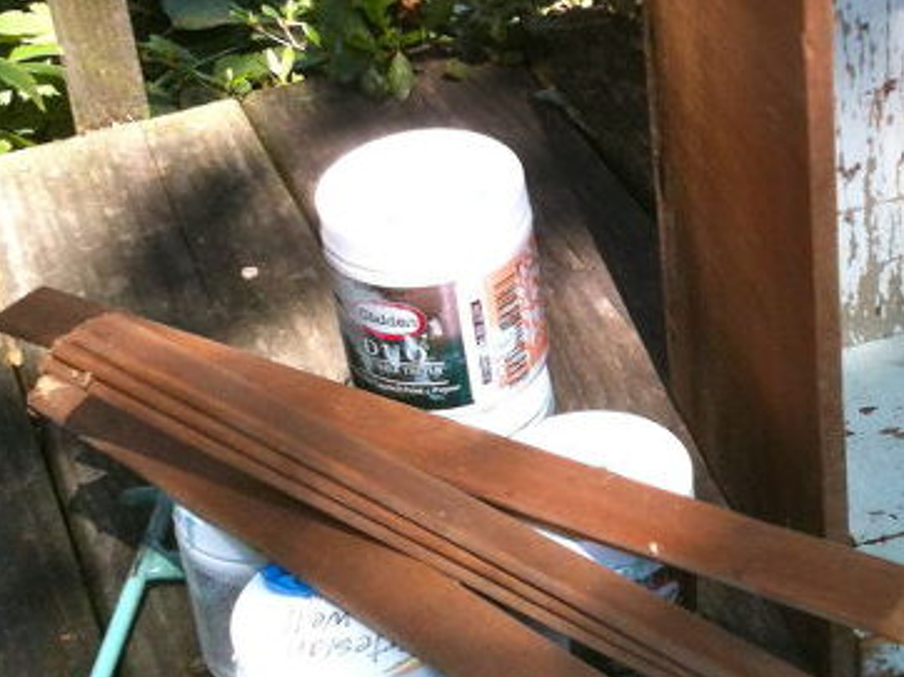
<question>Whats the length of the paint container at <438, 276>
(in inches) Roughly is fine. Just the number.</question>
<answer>4</answer>
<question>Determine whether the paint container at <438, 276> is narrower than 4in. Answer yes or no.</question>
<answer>Yes</answer>
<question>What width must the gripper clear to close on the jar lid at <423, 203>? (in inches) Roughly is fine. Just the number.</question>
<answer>3</answer>
